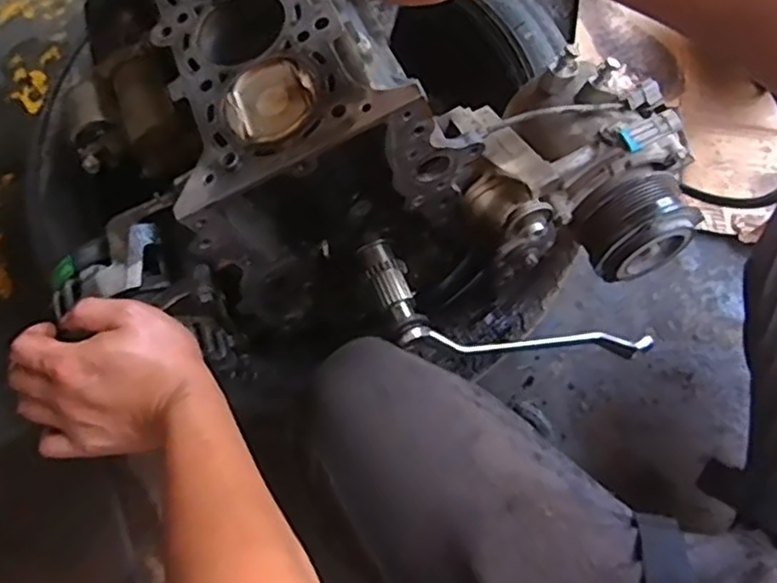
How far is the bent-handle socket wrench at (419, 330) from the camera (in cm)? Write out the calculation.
Edges: (360, 248), (648, 351)
Actual size across the line of sight ≈ 29.4 cm
Size in the image = √((648 − 360)² + (351 − 248)²) = 306 px
Focal length ≈ 680 px
Distance from the camera = focal length × actual size / size in the image = 680 × 29.4 / 306 = 65.3 cm
